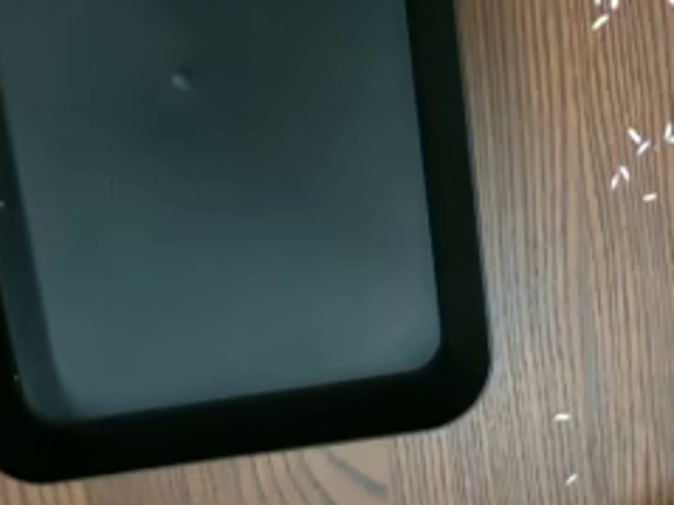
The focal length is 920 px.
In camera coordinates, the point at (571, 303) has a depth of 0.367m.
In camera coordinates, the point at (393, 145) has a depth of 0.353m.
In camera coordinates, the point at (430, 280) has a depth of 0.361m.
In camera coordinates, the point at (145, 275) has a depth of 0.351m.
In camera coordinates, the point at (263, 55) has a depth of 0.344m.
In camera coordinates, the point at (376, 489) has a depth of 0.371m.
